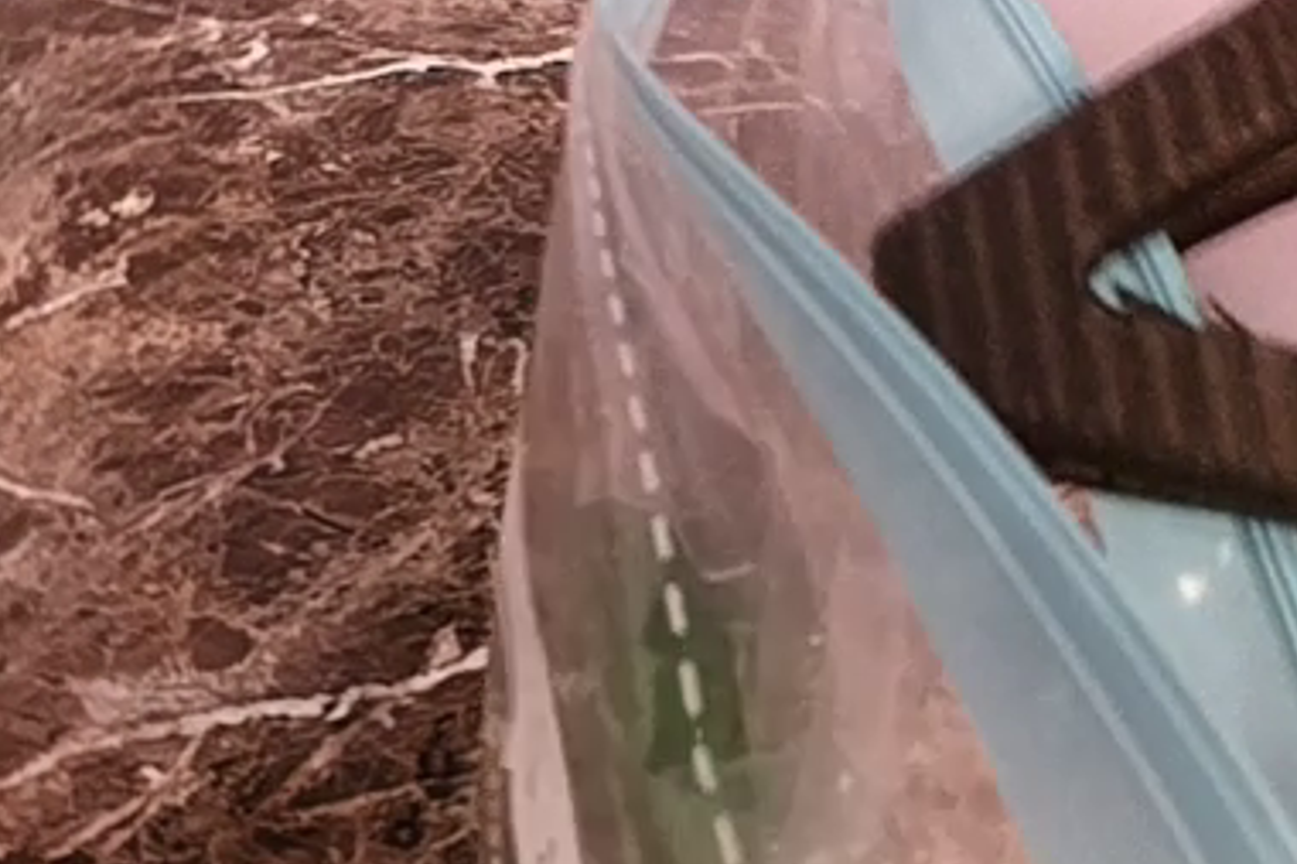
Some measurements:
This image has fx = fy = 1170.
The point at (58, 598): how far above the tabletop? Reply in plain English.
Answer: Relative to the tabletop, the height of the point at (58, 598) is 0.00 m.
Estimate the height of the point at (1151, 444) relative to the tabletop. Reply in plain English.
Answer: Measured up from the tabletop, the point at (1151, 444) is at 0.22 m.
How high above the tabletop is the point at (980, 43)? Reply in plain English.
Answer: The point at (980, 43) is 0.23 m above the tabletop.
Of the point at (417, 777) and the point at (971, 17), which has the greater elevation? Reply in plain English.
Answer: The one that's higher is the point at (971, 17).
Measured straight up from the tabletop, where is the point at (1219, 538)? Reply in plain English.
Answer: Relative to the tabletop, the height of the point at (1219, 538) is 0.22 m.
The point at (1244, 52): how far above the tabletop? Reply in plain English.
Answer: Relative to the tabletop, the height of the point at (1244, 52) is 0.24 m.
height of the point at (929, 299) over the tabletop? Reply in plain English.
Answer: Measured up from the tabletop, the point at (929, 299) is at 0.22 m.
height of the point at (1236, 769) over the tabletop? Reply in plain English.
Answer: Relative to the tabletop, the height of the point at (1236, 769) is 0.22 m.
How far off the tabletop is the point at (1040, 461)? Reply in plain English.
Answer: Measured up from the tabletop, the point at (1040, 461) is at 0.22 m.
